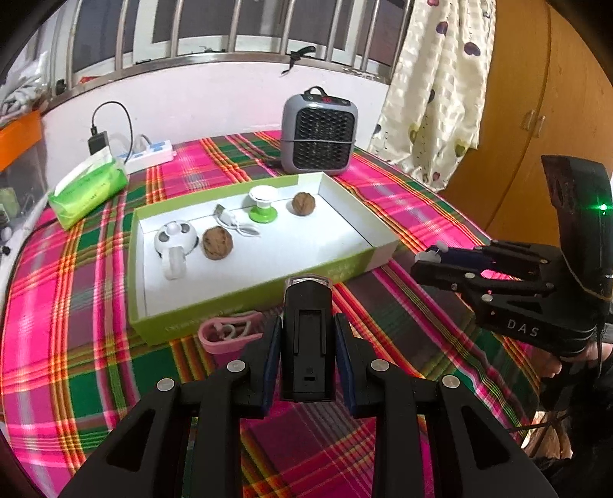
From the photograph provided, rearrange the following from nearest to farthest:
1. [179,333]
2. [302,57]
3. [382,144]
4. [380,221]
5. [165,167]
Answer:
1. [179,333]
2. [380,221]
3. [165,167]
4. [302,57]
5. [382,144]

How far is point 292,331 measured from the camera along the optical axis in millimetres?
106

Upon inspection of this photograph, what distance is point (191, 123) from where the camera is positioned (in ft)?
1.482

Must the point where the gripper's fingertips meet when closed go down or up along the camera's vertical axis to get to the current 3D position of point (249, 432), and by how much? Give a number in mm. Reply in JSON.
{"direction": "down", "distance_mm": 74}

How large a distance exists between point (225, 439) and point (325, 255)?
20.5 centimetres

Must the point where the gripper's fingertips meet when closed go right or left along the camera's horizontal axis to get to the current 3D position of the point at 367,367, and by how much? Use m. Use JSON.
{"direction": "right", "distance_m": 0.022}

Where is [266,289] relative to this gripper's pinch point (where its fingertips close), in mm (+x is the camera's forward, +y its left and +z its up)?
(32, 27, 15)

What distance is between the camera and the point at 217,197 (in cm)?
24.6

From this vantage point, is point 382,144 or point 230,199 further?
point 382,144

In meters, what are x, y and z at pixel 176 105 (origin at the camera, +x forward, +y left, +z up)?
(0.402, 0.303, 0.362)

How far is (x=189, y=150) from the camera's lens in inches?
16.31

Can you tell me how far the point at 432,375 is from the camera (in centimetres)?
15.8

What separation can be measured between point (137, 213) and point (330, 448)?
27.4cm

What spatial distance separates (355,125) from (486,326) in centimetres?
32.9

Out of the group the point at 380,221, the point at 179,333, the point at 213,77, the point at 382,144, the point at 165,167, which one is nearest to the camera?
the point at 179,333

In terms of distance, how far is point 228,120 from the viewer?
1.629 ft

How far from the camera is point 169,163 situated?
14.20 inches

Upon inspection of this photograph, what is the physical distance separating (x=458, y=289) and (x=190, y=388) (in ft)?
0.524

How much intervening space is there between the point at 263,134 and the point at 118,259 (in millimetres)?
468

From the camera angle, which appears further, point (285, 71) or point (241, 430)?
point (285, 71)

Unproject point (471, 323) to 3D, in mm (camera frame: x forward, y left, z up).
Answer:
(200, -176, -66)

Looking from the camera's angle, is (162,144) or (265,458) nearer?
(265,458)

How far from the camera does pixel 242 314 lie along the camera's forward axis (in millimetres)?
163

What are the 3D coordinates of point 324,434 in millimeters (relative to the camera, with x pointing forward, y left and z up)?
(123, -12, -113)

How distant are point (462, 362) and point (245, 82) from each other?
0.666m

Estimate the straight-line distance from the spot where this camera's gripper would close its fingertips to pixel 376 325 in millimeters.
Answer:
87

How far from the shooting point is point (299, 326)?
10.9 cm
